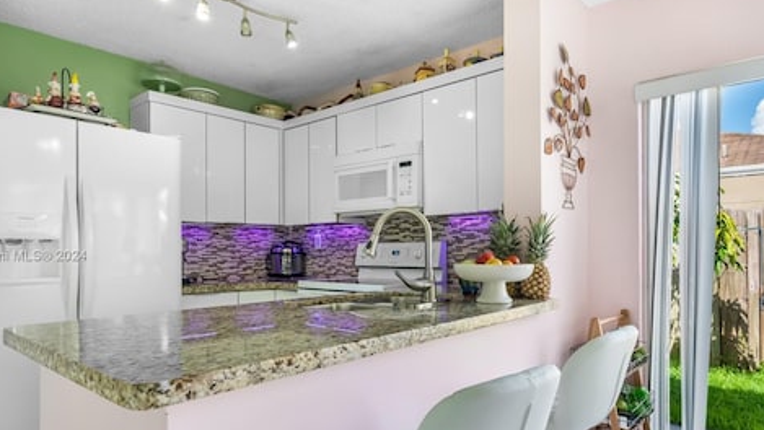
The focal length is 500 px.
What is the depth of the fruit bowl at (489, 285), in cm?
198.5
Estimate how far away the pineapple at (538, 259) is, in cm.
220.9
